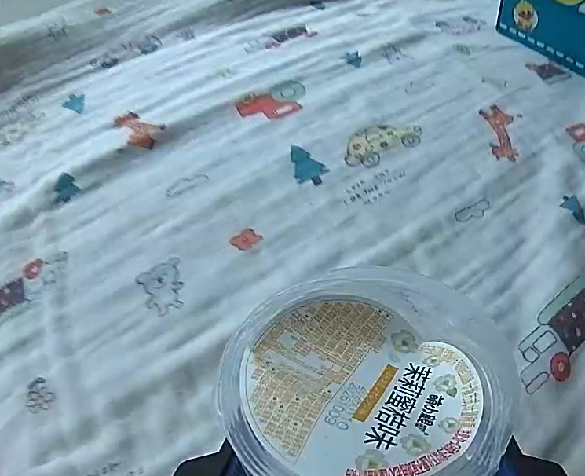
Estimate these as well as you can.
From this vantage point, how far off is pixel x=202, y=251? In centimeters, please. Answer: 20.9cm
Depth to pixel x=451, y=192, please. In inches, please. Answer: 8.8in
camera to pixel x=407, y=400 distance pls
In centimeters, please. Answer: 9.9cm
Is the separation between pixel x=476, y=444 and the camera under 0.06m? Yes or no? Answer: no
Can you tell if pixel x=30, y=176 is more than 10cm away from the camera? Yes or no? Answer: yes
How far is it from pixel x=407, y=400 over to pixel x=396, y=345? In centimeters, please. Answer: 1.6cm
